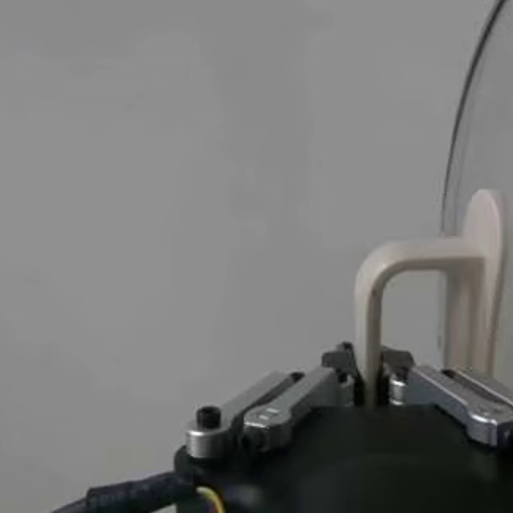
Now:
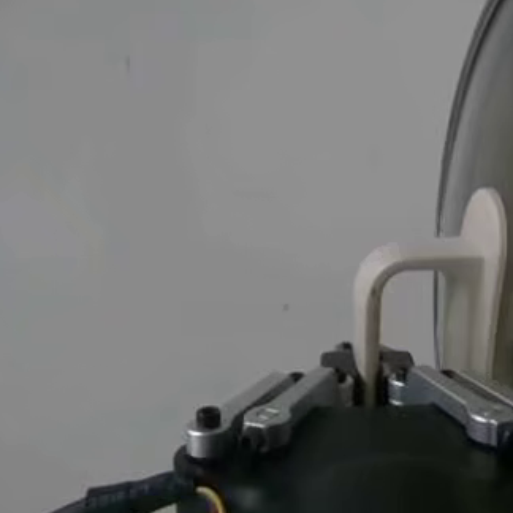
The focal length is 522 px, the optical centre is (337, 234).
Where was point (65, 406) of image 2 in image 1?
[153, 382]
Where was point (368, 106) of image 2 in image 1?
[465, 120]
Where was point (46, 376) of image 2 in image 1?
[139, 352]
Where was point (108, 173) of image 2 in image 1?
[216, 167]
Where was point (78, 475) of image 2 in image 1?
[158, 449]
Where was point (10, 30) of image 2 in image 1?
[140, 31]
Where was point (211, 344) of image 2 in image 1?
[295, 335]
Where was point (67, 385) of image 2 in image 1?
[157, 362]
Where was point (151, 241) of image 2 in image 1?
[249, 233]
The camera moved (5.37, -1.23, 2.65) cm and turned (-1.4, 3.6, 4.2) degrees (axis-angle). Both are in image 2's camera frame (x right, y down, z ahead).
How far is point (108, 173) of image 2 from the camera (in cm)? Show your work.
In image 1: (216, 167)
Lens distortion: small
Without the rotation = (216, 167) rotated by (1.4, -3.6, -4.2) degrees = (175, 163)
Disparity in x = 175 − 108 = 67 px
Pixels from centre = 175 − 337 = -162 px
Depth = (focal length × move right − pixels from centre × move ahead) ÷ disparity = (522 × 5.37 − (-162) × 2.65) ÷ 67 = (2803.14 − (-429.3)) ÷ 67 = 3232.44 ÷ 67 = 48.2 cm
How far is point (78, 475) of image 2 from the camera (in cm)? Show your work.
In image 1: (158, 449)
Lens distortion: small
Without the rotation = (158, 449) rotated by (1.4, -3.6, -4.2) degrees = (139, 453)
Disparity in x = 139 − 78 = 61 px
Pixels from centre = 139 − 337 = -198 px
Depth = (focal length × move right − pixels from centre × move ahead) ÷ disparity = (522 × 5.37 − (-198) × 2.65) ÷ 61 = (2803.14 − (-524.7)) ÷ 61 = 3327.84 ÷ 61 = 54.6 cm
